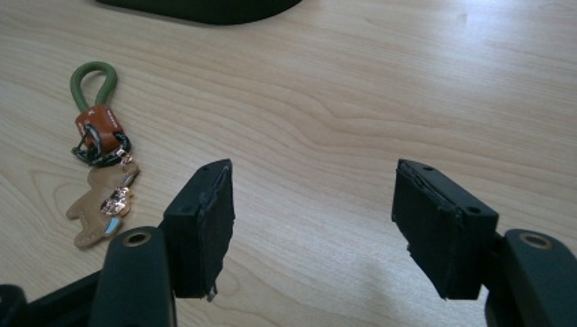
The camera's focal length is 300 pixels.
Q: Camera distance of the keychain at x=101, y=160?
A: I'd say 19.1 centimetres.
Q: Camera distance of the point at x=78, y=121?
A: I'd say 20.9 centimetres.
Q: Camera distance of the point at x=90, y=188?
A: I'd say 19.2 centimetres.
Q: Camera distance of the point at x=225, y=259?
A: I'd say 15.4 centimetres.
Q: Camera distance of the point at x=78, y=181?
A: I'd say 19.5 centimetres.
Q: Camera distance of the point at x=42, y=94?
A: I'd say 25.3 centimetres.
